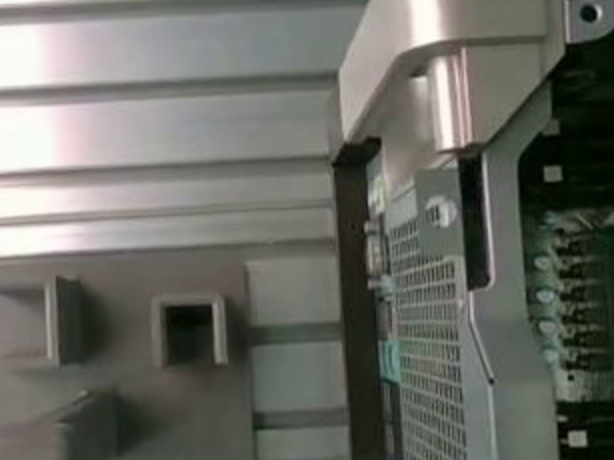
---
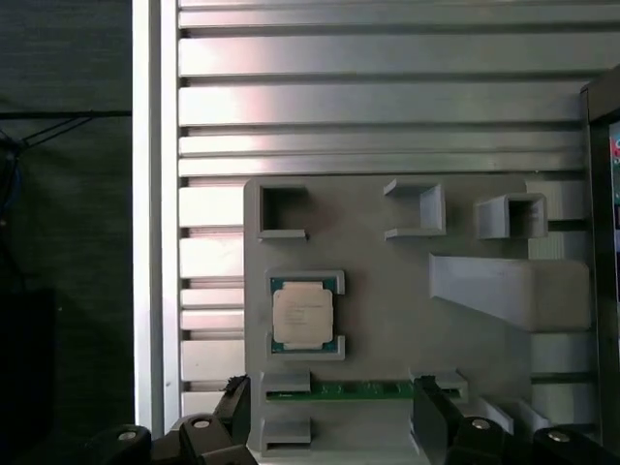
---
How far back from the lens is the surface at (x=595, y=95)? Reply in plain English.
27.9 cm or so.
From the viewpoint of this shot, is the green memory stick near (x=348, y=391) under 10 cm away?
No.
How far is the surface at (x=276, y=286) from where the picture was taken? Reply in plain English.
It's 28.0 cm away.
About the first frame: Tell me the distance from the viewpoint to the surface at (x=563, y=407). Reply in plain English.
The depth is 35.9 cm.
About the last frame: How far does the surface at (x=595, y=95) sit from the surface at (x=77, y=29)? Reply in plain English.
Around 139.4 cm.
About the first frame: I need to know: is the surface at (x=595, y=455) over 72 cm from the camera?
No.
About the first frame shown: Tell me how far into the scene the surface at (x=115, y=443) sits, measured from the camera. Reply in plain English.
It's about 34.8 cm away.
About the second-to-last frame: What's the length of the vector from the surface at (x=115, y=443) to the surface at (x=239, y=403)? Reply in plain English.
Estimated: 5.9 cm.
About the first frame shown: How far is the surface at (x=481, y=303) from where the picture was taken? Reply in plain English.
22.3 cm or so.
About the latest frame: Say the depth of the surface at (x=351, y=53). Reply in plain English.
Roughly 30.3 cm.
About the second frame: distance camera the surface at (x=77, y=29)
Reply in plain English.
The surface at (x=77, y=29) sits about 117.4 cm away.
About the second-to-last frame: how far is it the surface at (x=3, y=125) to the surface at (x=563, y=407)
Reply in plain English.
Roughly 28.9 cm in a straight line.
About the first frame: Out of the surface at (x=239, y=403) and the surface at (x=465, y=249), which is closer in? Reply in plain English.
Looks like the surface at (x=465, y=249).
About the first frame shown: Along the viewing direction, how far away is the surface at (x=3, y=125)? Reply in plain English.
The surface at (x=3, y=125) sits about 37.0 cm away.
